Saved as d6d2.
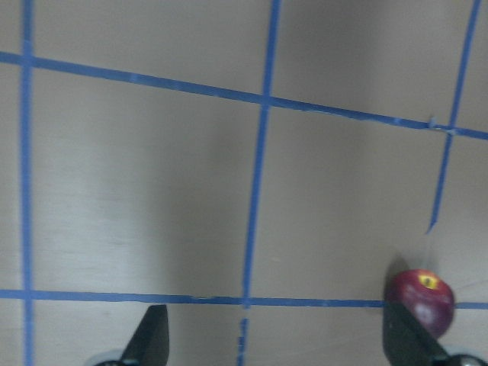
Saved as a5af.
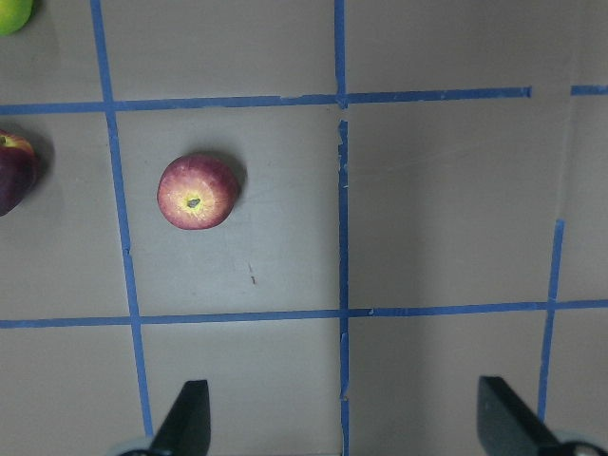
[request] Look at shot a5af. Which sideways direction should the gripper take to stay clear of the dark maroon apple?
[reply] Right
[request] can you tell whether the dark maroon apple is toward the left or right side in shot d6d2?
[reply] Right
